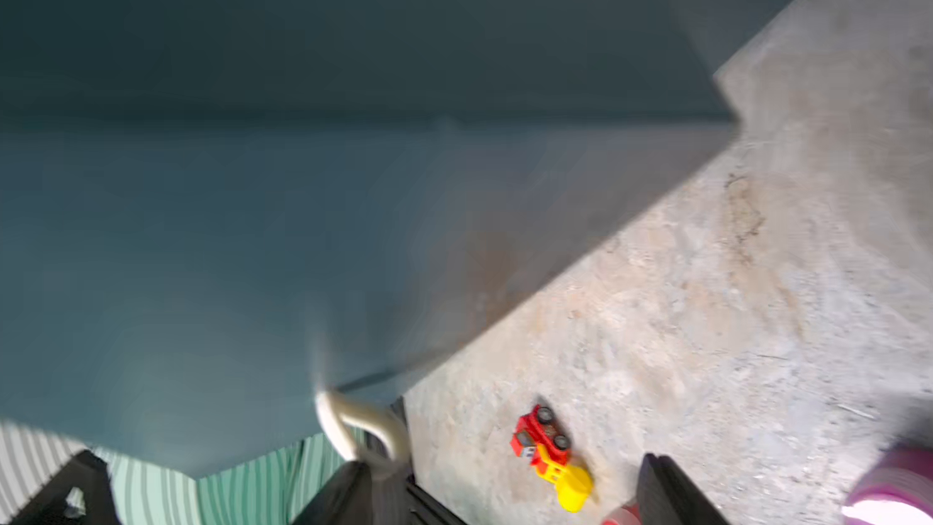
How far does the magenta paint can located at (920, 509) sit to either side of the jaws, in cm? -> Right 13.3 cm
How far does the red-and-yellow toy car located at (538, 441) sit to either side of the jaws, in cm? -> Right 3.3 cm
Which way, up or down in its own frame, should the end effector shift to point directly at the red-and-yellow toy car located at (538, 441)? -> Down
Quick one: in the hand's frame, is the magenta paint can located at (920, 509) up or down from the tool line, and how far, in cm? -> Down 4.1 cm
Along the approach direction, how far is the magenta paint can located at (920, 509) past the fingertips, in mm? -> 21 mm
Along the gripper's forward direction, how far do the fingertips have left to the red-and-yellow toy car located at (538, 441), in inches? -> 6.1 in
